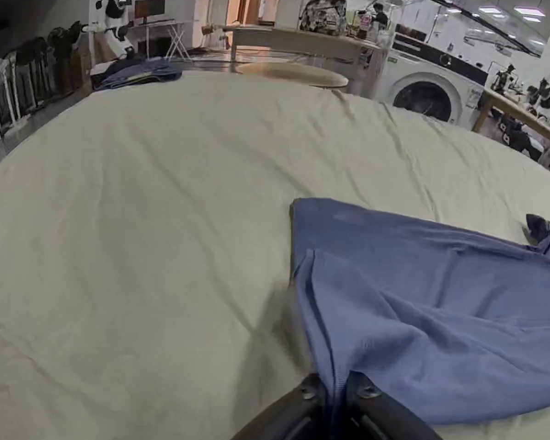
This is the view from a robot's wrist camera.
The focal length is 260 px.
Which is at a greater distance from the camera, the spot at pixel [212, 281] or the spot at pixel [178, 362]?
The more distant is the spot at pixel [212, 281].
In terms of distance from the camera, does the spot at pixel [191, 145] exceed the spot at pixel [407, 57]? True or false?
false
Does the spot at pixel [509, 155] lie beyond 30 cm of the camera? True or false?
true
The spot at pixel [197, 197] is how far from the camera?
33.4 cm, roughly.
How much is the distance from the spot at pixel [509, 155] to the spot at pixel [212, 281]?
Estimated: 107.8 cm.
